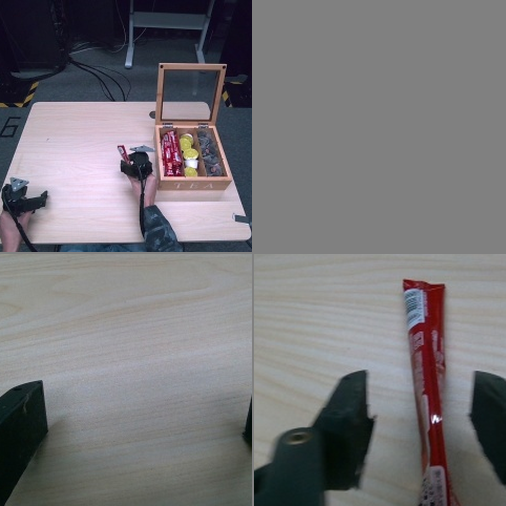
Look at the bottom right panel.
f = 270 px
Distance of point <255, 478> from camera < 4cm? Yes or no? no
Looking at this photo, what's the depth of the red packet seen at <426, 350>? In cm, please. 11.8
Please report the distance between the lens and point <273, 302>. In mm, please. 202
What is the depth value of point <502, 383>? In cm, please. 8.3
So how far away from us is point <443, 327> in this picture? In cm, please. 15.1
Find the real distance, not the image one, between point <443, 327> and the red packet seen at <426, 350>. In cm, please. 4.1
